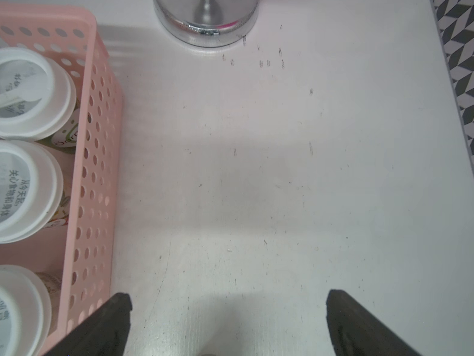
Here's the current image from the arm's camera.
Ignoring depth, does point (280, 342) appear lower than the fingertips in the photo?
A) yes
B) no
A
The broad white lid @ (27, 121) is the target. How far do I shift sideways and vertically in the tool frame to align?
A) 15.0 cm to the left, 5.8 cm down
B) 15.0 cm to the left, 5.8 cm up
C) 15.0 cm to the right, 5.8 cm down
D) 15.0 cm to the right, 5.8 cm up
B
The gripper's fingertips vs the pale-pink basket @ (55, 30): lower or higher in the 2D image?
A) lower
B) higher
A
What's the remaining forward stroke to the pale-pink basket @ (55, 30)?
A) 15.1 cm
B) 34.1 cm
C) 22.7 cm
A
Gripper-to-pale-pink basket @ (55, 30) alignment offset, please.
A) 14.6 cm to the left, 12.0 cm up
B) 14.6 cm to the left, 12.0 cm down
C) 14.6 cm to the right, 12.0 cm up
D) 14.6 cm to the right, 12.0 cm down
A
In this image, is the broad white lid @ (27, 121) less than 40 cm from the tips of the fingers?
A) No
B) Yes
B
